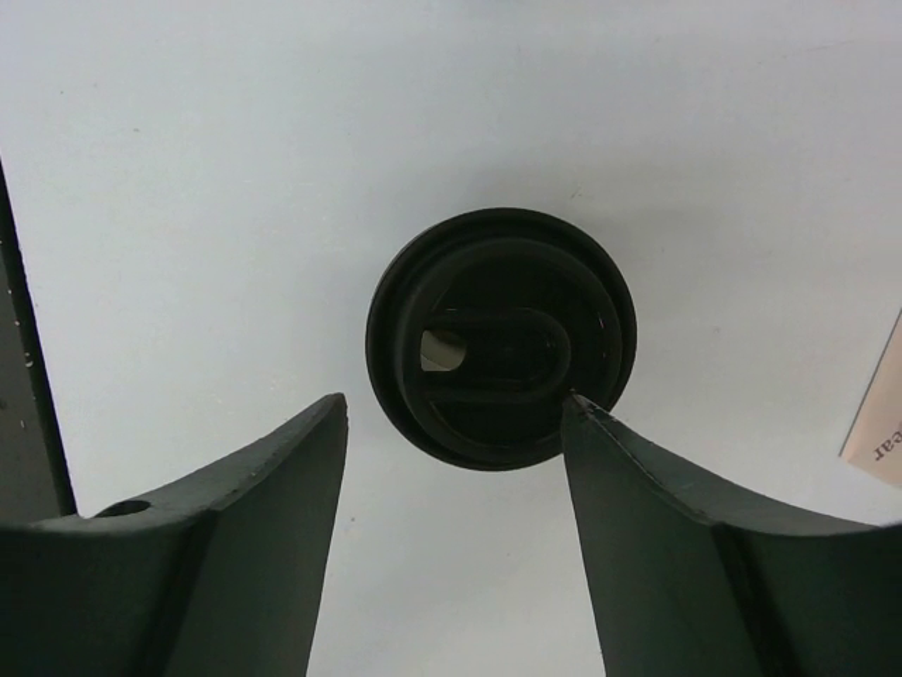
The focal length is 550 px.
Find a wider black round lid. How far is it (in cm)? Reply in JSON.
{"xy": [502, 313], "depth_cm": 16.3}
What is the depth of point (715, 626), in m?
0.065
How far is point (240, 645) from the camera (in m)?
0.080
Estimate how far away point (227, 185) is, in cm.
24.7
